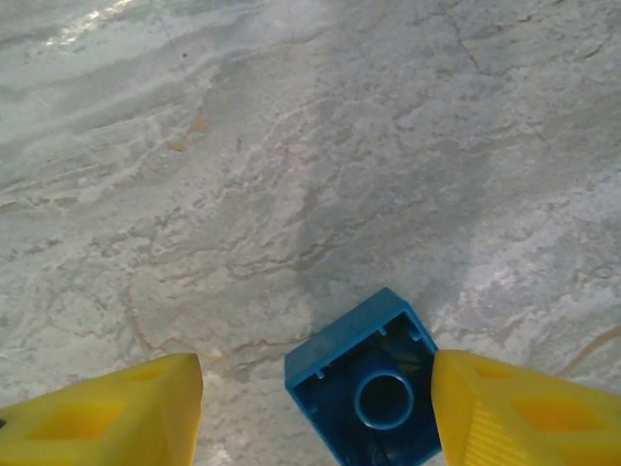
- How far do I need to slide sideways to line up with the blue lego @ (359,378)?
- 9 mm to the right
